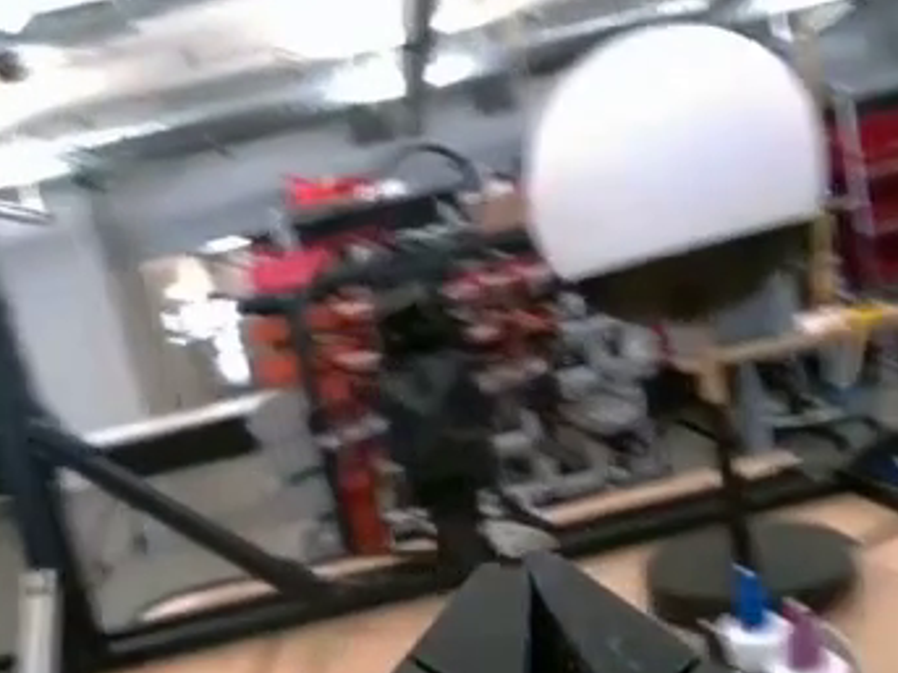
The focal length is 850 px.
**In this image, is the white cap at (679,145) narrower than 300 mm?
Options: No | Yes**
Yes

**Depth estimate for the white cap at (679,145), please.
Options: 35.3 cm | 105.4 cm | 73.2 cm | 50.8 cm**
50.8 cm

